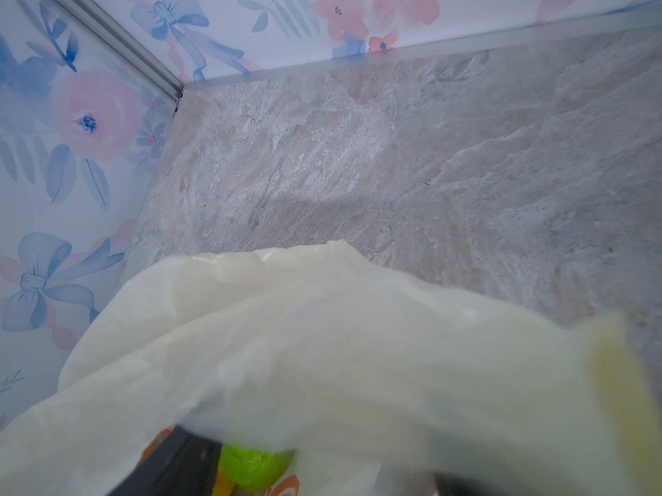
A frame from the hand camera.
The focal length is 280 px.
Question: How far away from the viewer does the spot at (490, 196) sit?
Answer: 10 in.

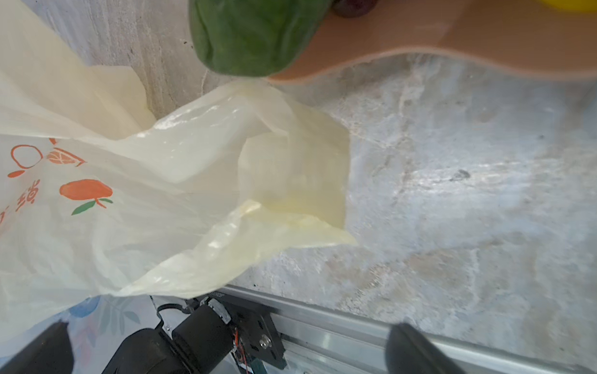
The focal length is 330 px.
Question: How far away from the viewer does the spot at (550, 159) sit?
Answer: 6 in.

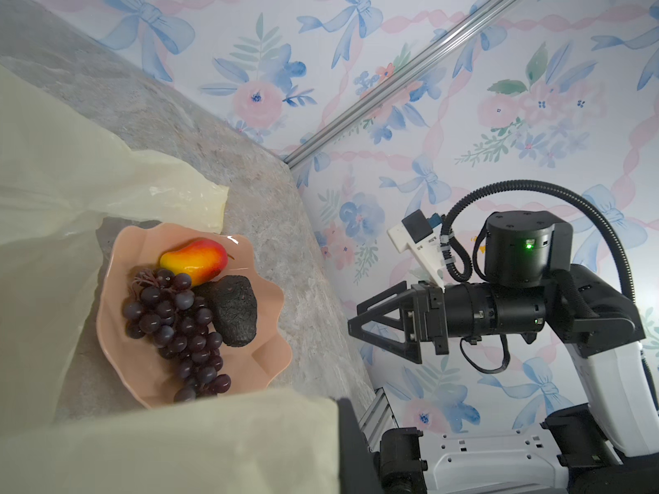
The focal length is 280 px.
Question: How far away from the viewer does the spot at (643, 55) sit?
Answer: 23 in.

